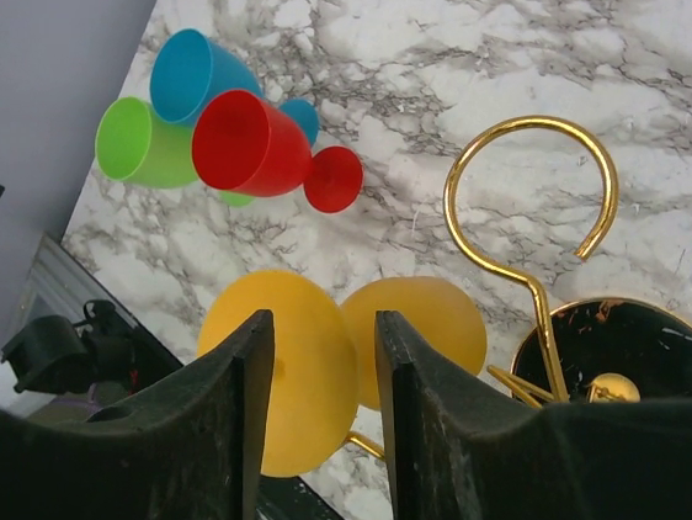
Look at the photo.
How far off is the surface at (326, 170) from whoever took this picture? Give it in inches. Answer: 21 inches.
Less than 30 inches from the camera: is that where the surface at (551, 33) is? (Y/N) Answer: Y.
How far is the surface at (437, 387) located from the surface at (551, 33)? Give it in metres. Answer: 0.45 metres.
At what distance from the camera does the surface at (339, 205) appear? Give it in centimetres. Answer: 53 centimetres.
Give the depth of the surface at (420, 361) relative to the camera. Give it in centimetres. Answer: 10 centimetres.
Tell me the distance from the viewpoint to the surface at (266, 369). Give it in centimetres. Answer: 13 centimetres.
